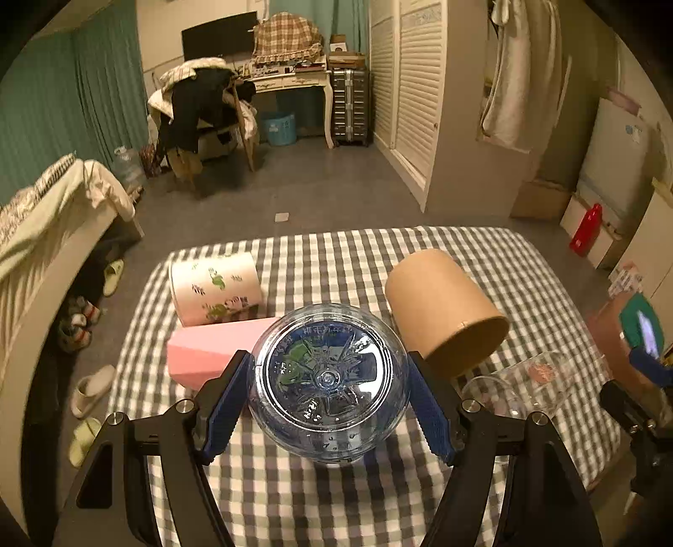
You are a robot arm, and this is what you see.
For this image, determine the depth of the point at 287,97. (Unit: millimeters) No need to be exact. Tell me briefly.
The camera is 1883mm from the point at 287,97.
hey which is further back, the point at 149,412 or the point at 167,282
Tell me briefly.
The point at 167,282, I'd say.
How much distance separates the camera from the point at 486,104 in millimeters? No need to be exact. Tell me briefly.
About 782mm.
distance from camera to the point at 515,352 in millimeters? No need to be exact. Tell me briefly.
I'd estimate 213mm.
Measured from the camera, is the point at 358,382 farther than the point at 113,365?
no
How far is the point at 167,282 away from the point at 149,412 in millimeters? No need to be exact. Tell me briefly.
Roughly 171mm.
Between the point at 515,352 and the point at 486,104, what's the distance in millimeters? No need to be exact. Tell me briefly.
It comes to 1184mm.
